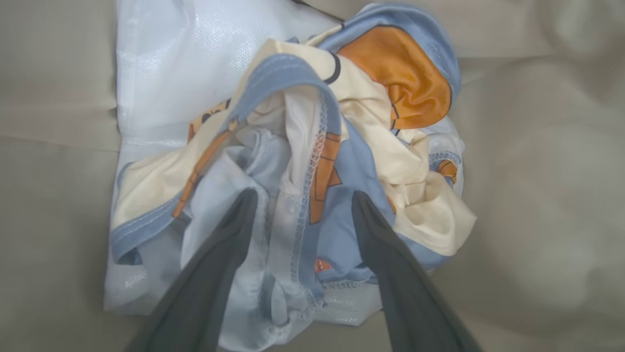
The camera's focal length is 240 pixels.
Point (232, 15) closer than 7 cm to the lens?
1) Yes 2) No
2

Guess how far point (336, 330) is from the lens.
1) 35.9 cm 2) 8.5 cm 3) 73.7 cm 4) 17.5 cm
4

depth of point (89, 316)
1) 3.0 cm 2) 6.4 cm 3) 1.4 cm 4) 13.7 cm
4

